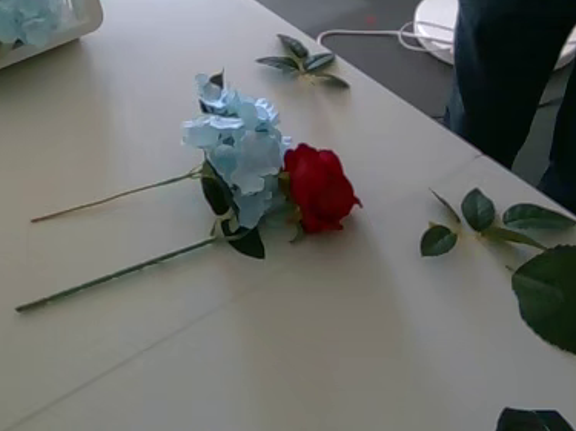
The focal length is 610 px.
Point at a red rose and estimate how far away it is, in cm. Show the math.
Position in the image: (323, 194)
Edges: (304, 144), (336, 229)
Size in pixels = √((336 − 304)² + (229 − 144)²) = 91 px
Physical size ≈ 8.8 cm
Distance = focal length × physical size / size in pixels = 610 × 8.8 / 91 = 59.0 cm
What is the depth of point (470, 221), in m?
0.586
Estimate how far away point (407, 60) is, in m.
2.065
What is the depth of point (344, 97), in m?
0.755
